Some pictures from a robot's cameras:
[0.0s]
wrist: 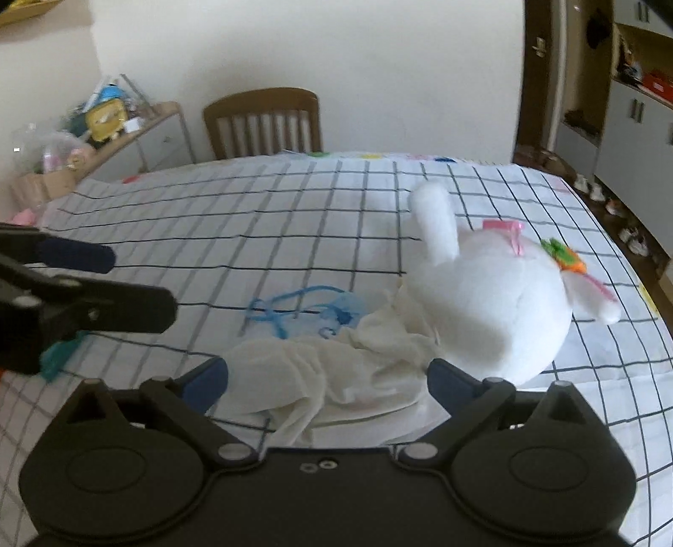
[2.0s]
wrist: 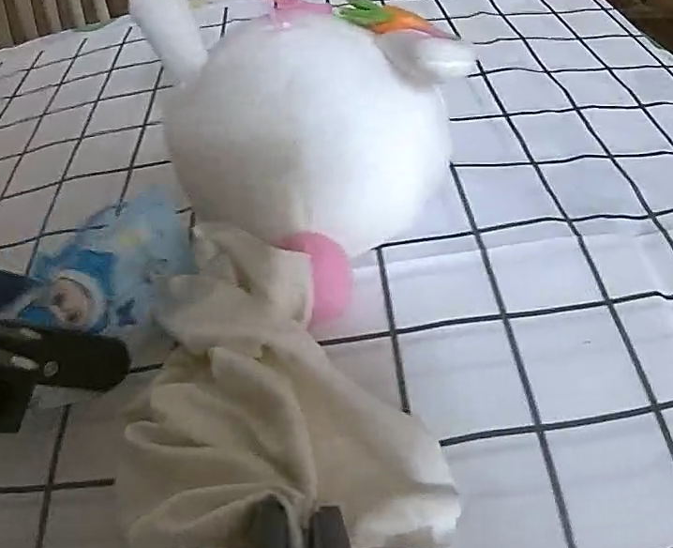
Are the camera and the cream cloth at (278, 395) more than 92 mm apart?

yes

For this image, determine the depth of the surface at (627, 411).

approximately 194 mm

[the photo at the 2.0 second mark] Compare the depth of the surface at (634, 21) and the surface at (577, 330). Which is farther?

the surface at (634, 21)

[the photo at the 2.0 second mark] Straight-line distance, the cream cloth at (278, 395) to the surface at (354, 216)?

approximately 91 mm

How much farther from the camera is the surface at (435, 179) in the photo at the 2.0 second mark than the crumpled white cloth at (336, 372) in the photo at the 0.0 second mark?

73 mm

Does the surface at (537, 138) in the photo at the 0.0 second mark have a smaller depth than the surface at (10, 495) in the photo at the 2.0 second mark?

no

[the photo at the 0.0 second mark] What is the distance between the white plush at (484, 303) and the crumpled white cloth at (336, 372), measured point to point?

approximately 89 mm

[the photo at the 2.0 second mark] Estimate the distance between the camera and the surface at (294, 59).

approximately 221 mm

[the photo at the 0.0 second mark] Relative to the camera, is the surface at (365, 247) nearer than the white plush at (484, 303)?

no

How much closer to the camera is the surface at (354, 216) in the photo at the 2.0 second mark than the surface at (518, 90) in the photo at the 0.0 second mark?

631 mm

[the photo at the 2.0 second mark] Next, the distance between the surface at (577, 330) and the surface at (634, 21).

approximately 2436 mm

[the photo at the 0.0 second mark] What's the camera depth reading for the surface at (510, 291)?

approximately 134 mm

